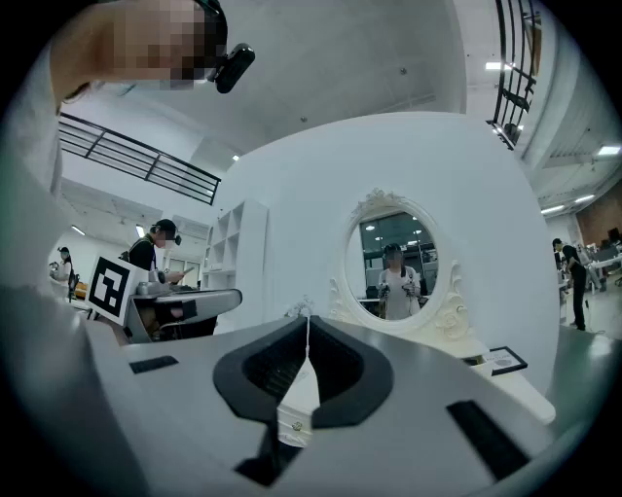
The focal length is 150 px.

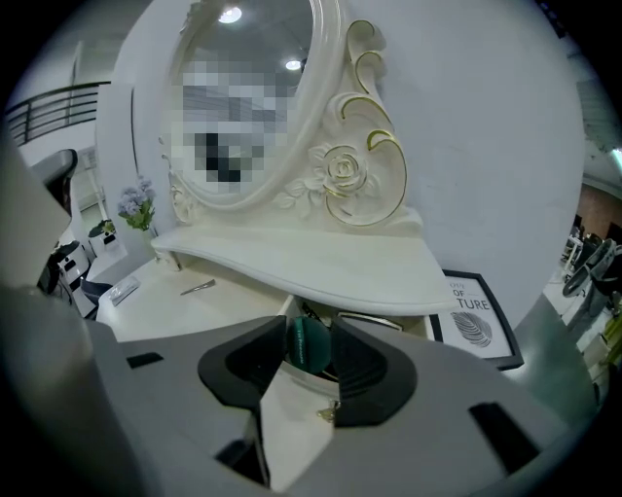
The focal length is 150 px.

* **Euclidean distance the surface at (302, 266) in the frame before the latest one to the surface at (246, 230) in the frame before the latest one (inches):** 23.5
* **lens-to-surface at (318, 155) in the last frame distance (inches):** 7.4
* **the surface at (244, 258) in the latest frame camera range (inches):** 8.1
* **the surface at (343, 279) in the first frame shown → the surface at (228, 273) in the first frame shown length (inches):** 38.8
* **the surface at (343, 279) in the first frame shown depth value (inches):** 29.6
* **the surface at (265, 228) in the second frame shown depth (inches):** 11.7
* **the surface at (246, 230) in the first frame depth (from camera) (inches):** 46.8
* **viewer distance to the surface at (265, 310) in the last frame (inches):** 9.2
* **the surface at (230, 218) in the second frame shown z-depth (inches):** 12.6
